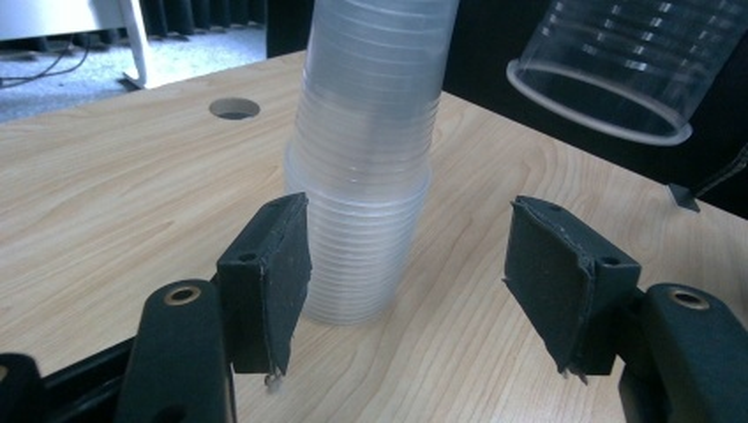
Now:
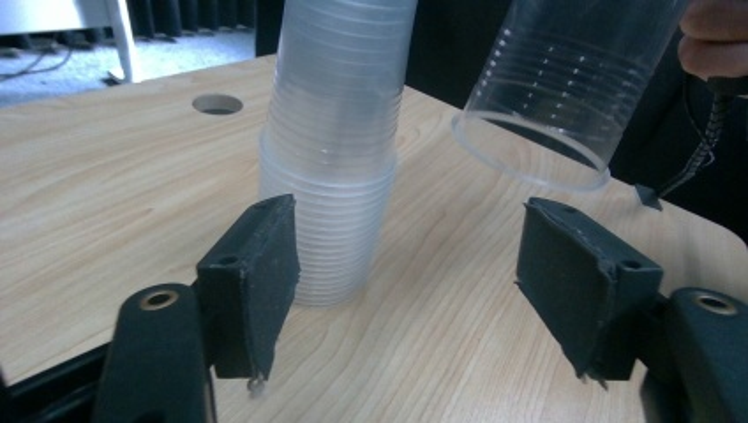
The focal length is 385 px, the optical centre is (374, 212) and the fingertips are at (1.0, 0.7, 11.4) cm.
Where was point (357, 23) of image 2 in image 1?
[392, 33]
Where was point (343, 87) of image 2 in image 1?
[373, 101]
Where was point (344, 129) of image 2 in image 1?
[375, 145]
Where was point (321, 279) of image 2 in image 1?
[349, 298]
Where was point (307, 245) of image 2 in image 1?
[334, 264]
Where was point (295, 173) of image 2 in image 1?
[322, 191]
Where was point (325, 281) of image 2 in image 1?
[353, 300]
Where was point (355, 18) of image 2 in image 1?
[390, 27]
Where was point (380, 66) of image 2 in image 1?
[415, 78]
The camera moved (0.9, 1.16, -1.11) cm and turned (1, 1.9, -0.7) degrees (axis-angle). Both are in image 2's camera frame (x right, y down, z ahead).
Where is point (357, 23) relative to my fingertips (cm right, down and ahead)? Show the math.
Same point in image 1: (392, 33)
Lens distortion: small
Corrected for the turn = (392, 33) rotated by (-1, -1.9, 0.7) degrees = (381, 41)
Shift in x = 381 - 357 = 24 px
Pixels from centre = 381 - 374 = 7 px
Depth = (focal length · move right - pixels from centre · move ahead) / shift = (385 · 0.9 - 7 · (-1.11)) / 24 = (346.5 - (-7.77)) / 24 = 354.27 / 24 = 14.8 cm
Right of the camera = (x - centre x) · depth / focal length = (357 - 374) · 14.8 / 385 = -0.7 cm
Down from the camera = (y - centre y) · depth / focal length = (23 - 212) · 14.8 / 385 = -7.3 cm
From the fingertips = (right, down, depth) - fingertips = (-0.7, -7.3, 14.8) - (1.0, 0.7, 11.4) = (-1.7, -8.0, 3.4) cm
Between the fingers? no
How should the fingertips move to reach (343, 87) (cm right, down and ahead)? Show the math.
Same point in image 1: (373, 101)
Lens distortion: small
Corrected for the turn = (373, 101) rotated by (-1, -1.9, 0.7) degrees = (362, 108)
Shift in y = 108 - 87 = 21 px
Pixels from centre = 108 - 212 = -104 px
Depth = (focal length · move down - pixels from centre · move ahead) / shift = (385 · 1.16 - (-104) · (-1.11)) / 21 = (446.6 - 115.44) / 21 = 331.16 / 21 = 15.8 cm
Right of the camera = (x - centre x) · depth / focal length = (343 - 374) · 15.8 / 385 = -1.3 cm
Down from the camera = (y - centre y) · depth / focal length = (87 - 212) · 15.8 / 385 = -5.1 cm
From the fingertips = (right, down, depth) - fingertips = (-1.3, -5.1, 15.8) - (1.0, 0.7, 11.4) = (-2.3, -5.8, 4.4) cm
Between the fingers? no
